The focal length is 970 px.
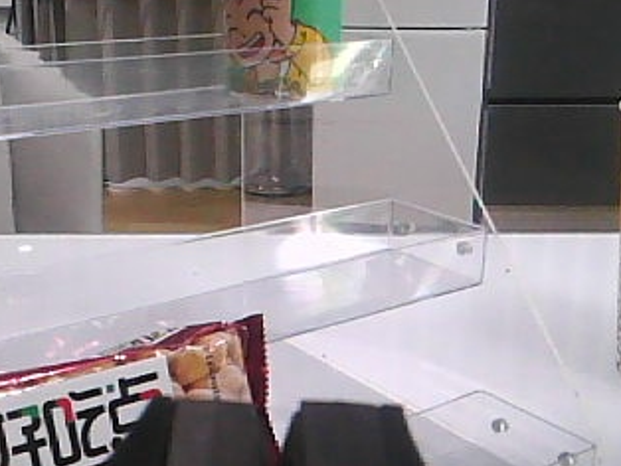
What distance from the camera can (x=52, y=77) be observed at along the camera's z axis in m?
0.44

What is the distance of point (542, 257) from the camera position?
0.89m

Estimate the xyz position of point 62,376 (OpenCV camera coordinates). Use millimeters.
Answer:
(-88, 51, 340)

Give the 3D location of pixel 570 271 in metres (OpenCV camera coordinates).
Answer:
(0.227, 0.034, 0.858)

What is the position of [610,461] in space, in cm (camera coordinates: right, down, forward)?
(16.6, 12.7, 54.4)

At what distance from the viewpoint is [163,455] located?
0.10m

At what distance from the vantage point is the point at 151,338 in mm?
380

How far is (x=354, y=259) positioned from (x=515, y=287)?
14.94 inches

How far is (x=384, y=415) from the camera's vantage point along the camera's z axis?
0.11 metres

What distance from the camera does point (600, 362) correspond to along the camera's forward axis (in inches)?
26.48

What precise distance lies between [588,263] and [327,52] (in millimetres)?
456

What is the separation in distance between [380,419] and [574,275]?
0.77 m

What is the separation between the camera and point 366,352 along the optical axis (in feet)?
2.25

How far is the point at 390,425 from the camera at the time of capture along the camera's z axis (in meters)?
0.11

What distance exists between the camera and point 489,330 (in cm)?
72.7

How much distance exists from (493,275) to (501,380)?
212 millimetres

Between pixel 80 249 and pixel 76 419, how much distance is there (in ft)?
1.93
